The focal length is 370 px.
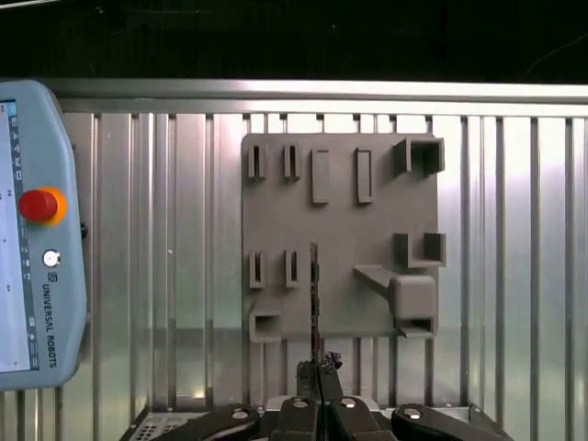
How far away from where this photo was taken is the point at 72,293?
13.37 inches

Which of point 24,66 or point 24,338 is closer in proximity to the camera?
point 24,338

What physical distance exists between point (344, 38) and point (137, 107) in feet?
3.260

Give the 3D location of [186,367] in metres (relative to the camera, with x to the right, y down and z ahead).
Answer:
(-0.113, 0.152, 0.386)

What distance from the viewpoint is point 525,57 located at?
1.203 m

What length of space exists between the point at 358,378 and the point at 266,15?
1167 millimetres

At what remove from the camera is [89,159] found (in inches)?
15.02

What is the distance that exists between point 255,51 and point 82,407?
1.095 m

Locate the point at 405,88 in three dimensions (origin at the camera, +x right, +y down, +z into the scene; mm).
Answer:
(122, -148, 393)

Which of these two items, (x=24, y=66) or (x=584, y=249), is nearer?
(x=584, y=249)

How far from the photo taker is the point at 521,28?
1.203 m

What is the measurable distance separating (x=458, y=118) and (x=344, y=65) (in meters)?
0.881

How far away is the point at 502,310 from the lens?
0.397 m

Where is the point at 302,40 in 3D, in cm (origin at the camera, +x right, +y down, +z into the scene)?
(3.3, -60.1, 117.8)

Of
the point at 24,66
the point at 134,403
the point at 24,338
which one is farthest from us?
the point at 24,66

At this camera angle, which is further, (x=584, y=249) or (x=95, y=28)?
(x=95, y=28)

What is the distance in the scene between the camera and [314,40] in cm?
118.0

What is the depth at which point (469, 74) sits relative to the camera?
119.5 centimetres

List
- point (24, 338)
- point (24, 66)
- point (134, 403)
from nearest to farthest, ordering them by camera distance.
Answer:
1. point (24, 338)
2. point (134, 403)
3. point (24, 66)

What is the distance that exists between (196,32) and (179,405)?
1.142 meters

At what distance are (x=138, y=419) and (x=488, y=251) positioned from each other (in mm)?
406

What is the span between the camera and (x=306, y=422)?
0.099 meters

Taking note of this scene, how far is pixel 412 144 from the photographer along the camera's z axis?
363 millimetres
